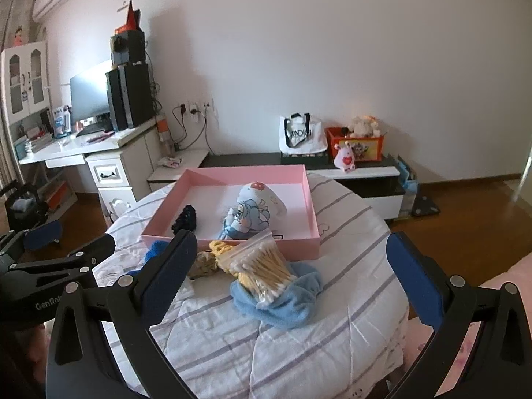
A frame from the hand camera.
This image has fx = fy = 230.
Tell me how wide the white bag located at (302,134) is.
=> 0.29 metres
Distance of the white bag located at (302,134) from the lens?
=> 1.41 metres
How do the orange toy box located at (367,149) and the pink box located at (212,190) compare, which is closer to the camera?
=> the pink box
